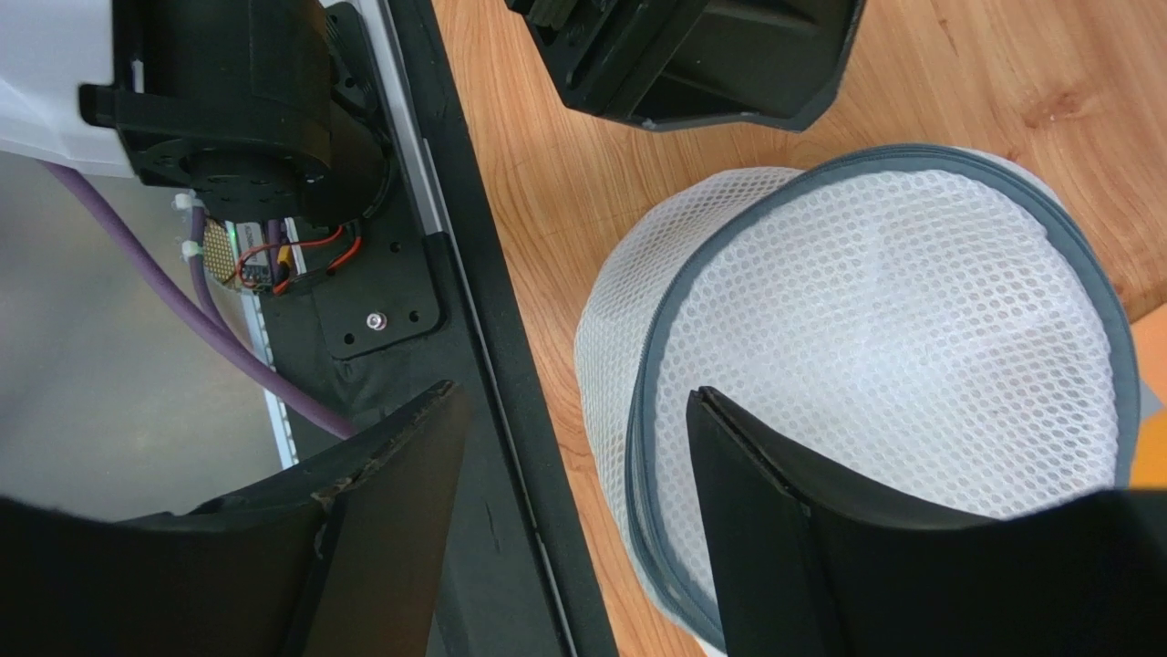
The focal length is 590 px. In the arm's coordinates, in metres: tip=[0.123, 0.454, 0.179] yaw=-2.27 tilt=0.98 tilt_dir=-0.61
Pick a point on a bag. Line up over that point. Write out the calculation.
Bag: pixel (891, 342)
Going straight down, the gripper lands at: (620, 387)
Gap right in the image: about 0.095 m
Gap up in the image: about 0.015 m
Image right, in the arm's axes = (cos(yaw), sin(yaw)) = (cos(-2.27), sin(-2.27)) = (-0.644, -0.765)
Image up, in the arm's axes = (-sin(yaw), cos(yaw)) = (0.765, -0.644)
Move = gap right * image right + gap up * image up = 0.095 * (-0.644, -0.765) + 0.015 * (0.765, -0.644) = (-0.050, -0.082) m
Goal = tip + move = (0.123, 0.454) + (-0.050, -0.082) = (0.073, 0.372) m
Length of the move = sqrt((-0.050)^2 + (-0.082)^2) = 0.096 m
Lined up before moving (within 0.02 m)? 0.096 >= 0.02, so no
